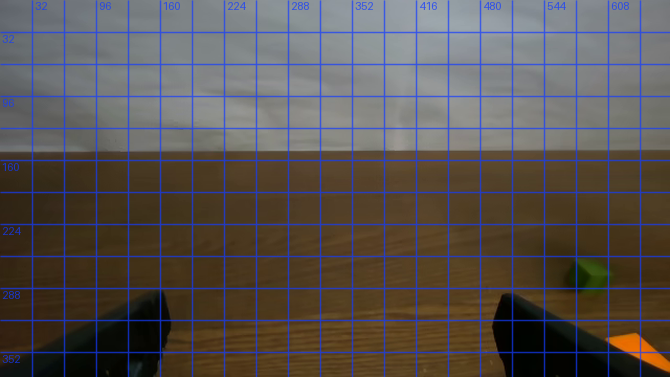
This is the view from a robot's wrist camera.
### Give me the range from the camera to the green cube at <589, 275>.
It's 356 millimetres away.

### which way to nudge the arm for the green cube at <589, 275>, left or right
Confirmed: right.

